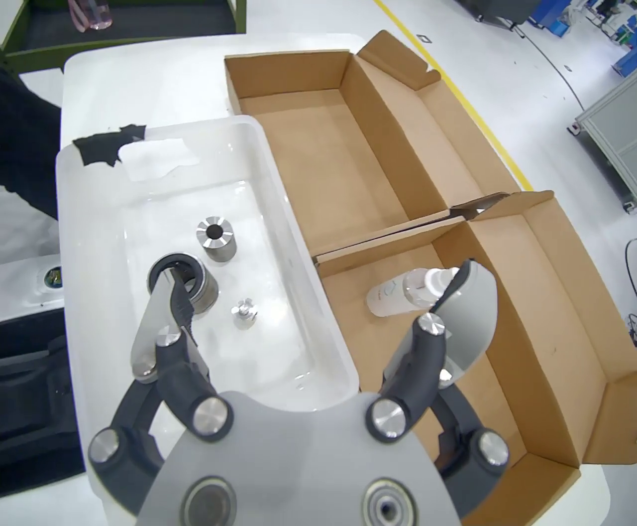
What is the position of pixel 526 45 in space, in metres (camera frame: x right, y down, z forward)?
(2.394, -2.306, 2.338)

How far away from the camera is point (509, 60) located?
2049 mm

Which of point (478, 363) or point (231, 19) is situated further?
point (231, 19)

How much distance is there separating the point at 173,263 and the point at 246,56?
31.5cm

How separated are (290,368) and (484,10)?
366.8 centimetres

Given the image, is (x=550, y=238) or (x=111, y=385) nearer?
(x=111, y=385)

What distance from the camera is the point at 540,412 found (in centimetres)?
25.9

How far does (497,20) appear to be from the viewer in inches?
94.84

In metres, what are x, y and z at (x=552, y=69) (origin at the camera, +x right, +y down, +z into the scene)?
(2.612, -1.984, 2.268)

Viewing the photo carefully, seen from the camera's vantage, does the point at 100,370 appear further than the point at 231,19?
No

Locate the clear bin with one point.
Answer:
(293,223)

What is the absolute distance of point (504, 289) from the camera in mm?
277

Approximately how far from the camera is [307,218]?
1.094ft

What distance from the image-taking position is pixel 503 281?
281 millimetres

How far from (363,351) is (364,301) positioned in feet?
0.20

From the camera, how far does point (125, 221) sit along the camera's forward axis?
0.29 meters

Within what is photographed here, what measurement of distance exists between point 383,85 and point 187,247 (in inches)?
15.58

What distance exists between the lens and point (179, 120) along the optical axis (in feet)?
1.17

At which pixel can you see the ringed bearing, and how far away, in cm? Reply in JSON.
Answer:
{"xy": [202, 284], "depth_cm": 21.7}

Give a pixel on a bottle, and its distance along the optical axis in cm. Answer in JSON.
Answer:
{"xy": [393, 296], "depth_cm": 24.5}
